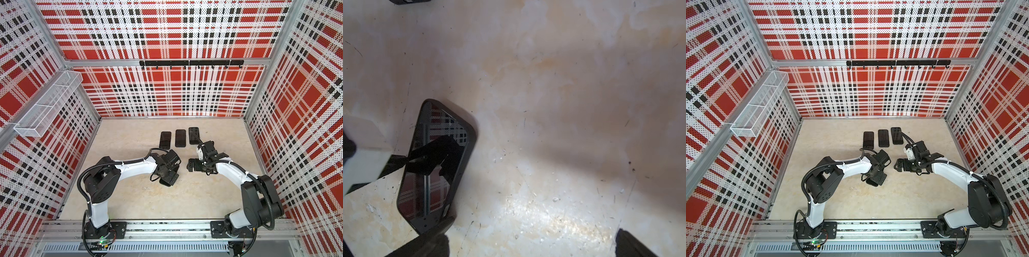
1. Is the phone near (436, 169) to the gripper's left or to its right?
Left, no doubt.
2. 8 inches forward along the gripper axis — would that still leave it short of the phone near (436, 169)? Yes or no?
no
